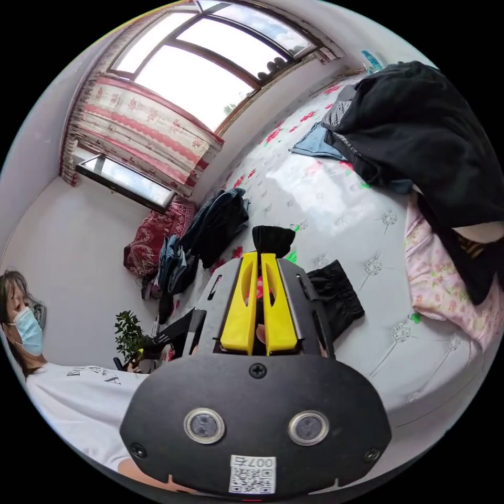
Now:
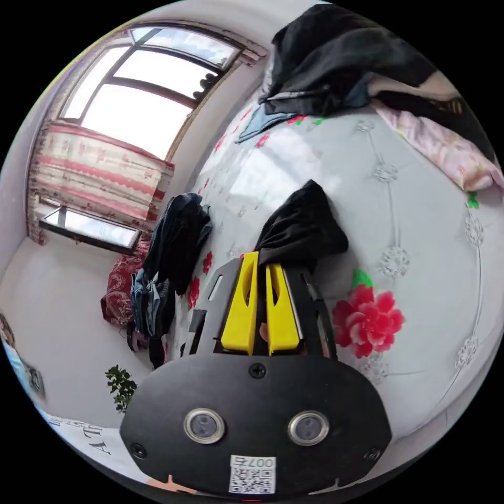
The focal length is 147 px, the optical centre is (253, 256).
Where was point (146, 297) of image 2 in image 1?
[175, 262]
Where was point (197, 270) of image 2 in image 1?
[225, 255]
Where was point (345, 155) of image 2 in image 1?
[359, 236]
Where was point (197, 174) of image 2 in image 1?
[244, 155]
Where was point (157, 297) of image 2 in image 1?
[184, 264]
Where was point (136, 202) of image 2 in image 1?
[178, 166]
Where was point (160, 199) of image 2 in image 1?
[202, 169]
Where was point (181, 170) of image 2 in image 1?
[229, 146]
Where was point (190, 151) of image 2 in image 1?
[242, 132]
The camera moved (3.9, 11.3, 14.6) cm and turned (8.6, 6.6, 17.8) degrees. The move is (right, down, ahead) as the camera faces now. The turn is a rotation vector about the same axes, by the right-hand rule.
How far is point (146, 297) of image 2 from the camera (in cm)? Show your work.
Match in image 1: (175, 262)
Lens distortion: too large to triangulate
Depth by eye: about 72.2 cm
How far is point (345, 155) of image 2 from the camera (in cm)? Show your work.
Match in image 1: (359, 236)
Lens distortion: too large to triangulate
Depth by eye: about 20.6 cm
